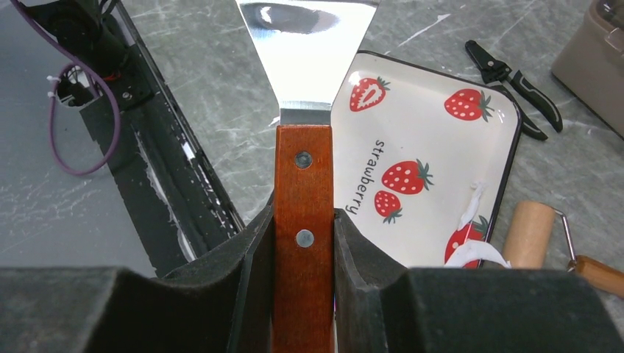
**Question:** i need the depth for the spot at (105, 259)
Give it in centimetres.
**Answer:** 43

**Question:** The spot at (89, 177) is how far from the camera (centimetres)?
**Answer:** 47

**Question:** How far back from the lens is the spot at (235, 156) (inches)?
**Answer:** 18

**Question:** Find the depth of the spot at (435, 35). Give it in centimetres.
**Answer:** 48

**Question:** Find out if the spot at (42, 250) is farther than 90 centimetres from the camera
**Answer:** no

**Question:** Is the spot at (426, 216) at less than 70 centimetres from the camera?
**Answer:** yes

